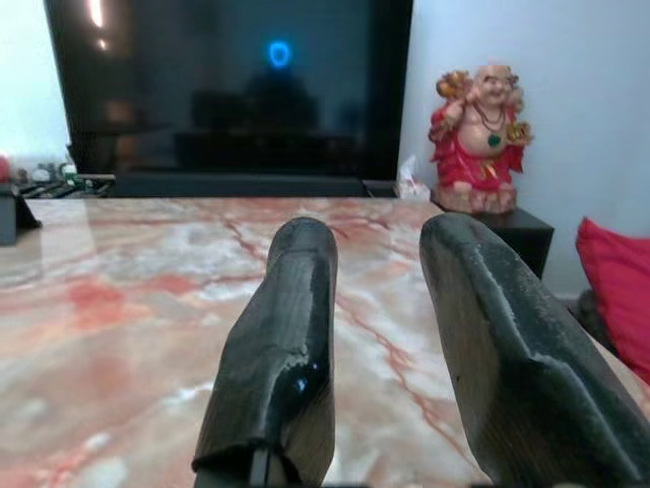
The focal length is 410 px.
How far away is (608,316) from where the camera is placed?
0.813 m

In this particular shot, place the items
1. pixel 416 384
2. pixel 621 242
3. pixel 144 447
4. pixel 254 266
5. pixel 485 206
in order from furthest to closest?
pixel 485 206
pixel 621 242
pixel 254 266
pixel 416 384
pixel 144 447

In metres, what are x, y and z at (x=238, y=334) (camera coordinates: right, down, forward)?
(-0.015, 0.016, 0.070)

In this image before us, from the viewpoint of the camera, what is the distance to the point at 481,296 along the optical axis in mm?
67

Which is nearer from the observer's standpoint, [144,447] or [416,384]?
[144,447]

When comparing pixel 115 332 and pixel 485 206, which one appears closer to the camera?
pixel 115 332

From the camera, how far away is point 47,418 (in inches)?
9.74

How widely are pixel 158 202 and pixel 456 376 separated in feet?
2.655

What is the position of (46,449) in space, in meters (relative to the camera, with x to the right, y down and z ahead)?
(-0.154, 0.116, 0.226)

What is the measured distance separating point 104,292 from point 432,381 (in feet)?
1.047

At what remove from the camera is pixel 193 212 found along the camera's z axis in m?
0.713

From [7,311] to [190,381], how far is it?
0.200 m

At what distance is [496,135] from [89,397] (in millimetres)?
1186

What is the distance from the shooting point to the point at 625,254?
2.843ft

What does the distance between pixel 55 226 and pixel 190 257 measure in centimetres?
25.8

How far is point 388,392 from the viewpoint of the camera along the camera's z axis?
30.4cm

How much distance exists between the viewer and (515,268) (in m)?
0.073

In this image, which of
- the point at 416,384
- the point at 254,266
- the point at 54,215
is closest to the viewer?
the point at 416,384

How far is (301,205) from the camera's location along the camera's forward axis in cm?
78.0

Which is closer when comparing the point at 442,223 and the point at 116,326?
the point at 442,223

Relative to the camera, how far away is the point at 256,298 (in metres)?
0.075

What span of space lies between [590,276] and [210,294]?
0.829 metres

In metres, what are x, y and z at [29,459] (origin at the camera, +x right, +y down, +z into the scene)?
(-0.158, 0.118, 0.221)
